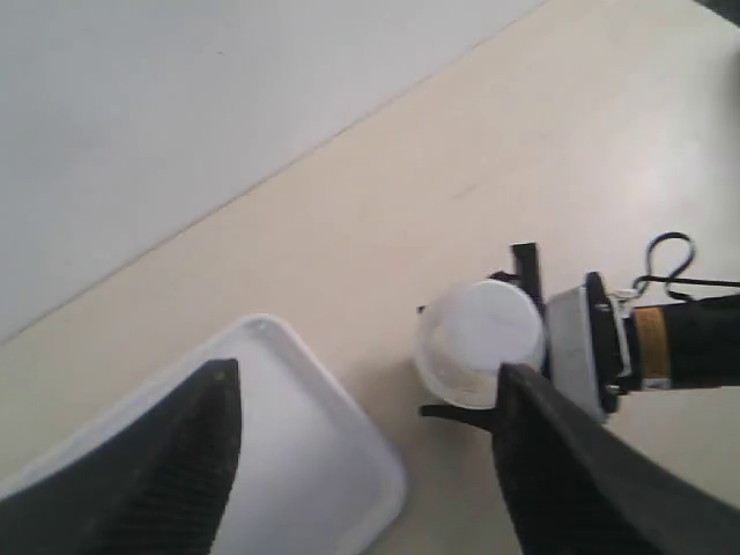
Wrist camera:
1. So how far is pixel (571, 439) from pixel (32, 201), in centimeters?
Just about 37.8 cm.
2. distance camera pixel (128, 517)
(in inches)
Pixel (128, 517) sits about 2.6 in away.
